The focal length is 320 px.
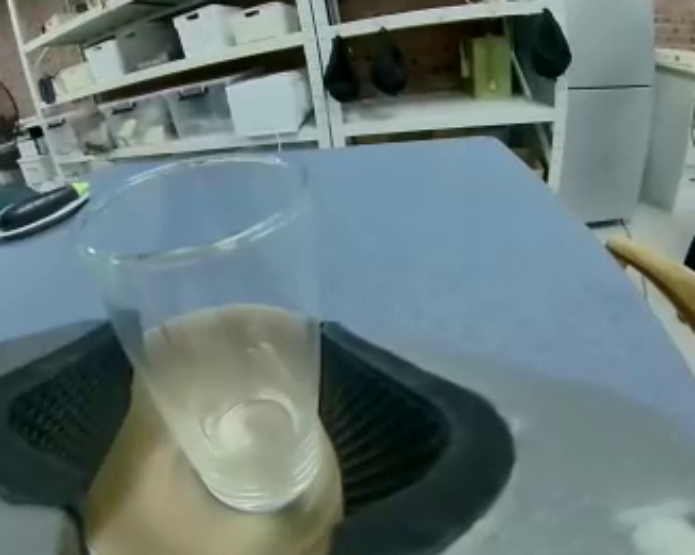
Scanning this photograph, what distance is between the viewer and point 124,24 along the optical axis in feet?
4.212

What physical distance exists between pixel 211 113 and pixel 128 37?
60.5 cm

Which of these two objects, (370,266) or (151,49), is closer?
(370,266)

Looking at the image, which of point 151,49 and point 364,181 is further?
point 151,49

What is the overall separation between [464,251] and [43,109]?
2457 mm

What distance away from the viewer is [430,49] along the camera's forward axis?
1.513 metres

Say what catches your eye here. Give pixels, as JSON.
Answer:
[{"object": "clear drinking glass", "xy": [213, 317]}, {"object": "tan plate", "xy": [183, 551]}]

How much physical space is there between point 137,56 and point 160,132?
1.436 feet

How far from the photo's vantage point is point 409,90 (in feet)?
5.422

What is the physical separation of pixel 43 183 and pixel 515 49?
11.149ft

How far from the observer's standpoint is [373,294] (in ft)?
0.792

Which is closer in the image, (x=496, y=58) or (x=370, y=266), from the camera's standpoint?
(x=370, y=266)

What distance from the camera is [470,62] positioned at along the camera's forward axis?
1340 mm

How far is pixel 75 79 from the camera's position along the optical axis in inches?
45.05

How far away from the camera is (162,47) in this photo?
3.757ft

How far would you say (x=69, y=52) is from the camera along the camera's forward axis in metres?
1.451

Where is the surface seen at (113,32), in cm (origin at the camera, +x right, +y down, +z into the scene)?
(-153.4, -164.8, 137.3)

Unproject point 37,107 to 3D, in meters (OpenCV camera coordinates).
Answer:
(-1.985, -1.006, 1.236)
